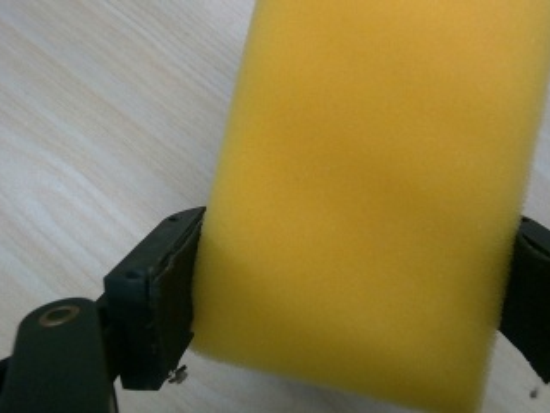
(1) Estimate depth: the sponge seen at <375, 198>.
Solution: 0.078 m.
(2) I want to know how far the spot at pixel <322, 324> is from the camera.
Solution: 0.080 m.
(3) Let me know whether the spot at pixel <421, 310> is farther from the camera than 0.2 m. Return a boolean.
Solution: False
